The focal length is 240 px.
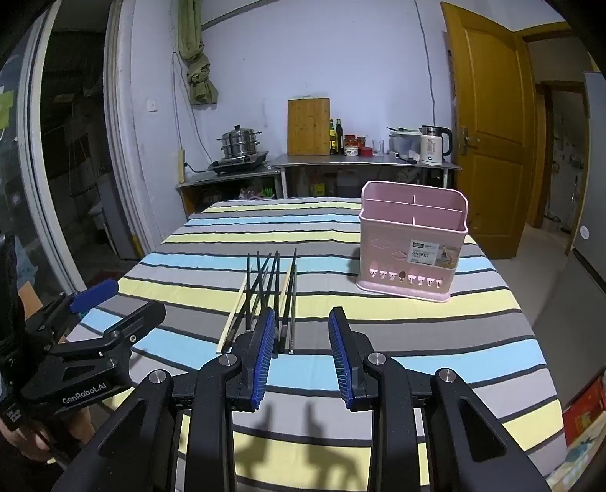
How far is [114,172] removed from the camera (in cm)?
108.8

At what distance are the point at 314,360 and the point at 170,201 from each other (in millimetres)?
1513

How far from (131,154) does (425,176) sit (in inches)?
78.25

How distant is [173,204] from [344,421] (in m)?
1.603

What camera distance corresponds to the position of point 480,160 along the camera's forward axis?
45.89 inches

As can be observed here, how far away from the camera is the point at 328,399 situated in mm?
191

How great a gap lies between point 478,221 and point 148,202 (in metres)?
2.224

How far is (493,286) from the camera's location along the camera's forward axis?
0.939ft

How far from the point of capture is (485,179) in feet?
3.991

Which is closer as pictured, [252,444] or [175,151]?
[252,444]

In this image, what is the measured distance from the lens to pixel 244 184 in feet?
5.014

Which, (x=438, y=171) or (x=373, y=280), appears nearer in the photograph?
(x=373, y=280)

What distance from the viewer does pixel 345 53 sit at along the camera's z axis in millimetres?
1283

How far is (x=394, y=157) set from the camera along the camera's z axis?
143.8 cm

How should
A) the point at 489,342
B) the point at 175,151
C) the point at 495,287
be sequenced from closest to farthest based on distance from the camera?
the point at 489,342 < the point at 495,287 < the point at 175,151

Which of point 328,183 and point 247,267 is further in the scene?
point 328,183

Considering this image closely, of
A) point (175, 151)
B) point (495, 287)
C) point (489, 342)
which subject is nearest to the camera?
point (489, 342)

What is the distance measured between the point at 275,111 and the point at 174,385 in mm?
1854

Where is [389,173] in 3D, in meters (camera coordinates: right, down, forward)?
(0.626, -0.528, 1.579)

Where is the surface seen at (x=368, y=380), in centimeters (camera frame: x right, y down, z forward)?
(2.2, 4.5, 6.8)

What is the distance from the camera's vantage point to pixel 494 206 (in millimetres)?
1287

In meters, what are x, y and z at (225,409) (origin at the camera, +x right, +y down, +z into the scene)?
(-0.023, 0.049, 0.056)

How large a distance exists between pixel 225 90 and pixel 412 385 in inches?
80.33
